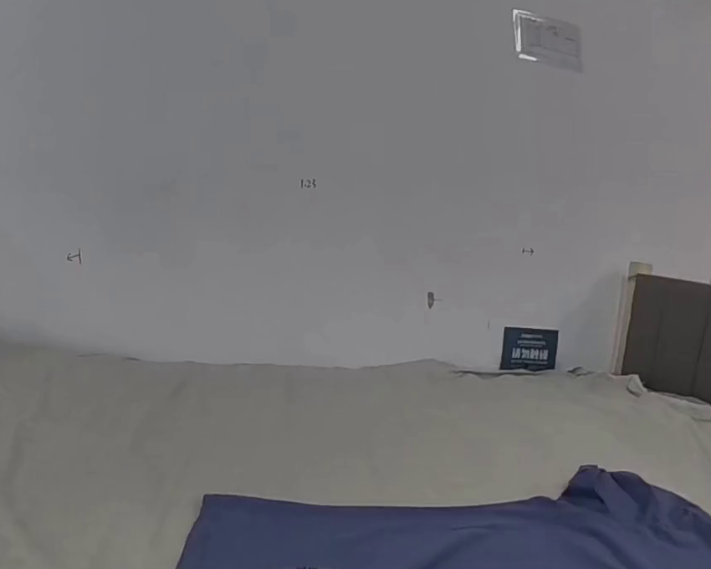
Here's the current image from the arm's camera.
Q1. Would point column 265, row 115 be farther from the viewpoint than point column 293, row 425? True or false?
A1. True.

Q2. How far off is point column 417, row 266 from point column 589, row 240, in millimetres?
A2. 526 mm.

Q3. From the camera's point of view, is point column 589, row 240 more than 2000 mm away? True or false?
A3. False.

Q4. Measure how far point column 176, row 19 and point column 293, row 425 are from each other. [millimetres]
A4. 1113 mm.

Q5. What's the depth of point column 262, row 37 in this frame, in millimetres?
A5. 1159 mm.

Q6. Point column 417, row 266 is how far from the camera, in millimetres?
A6. 1248 mm.

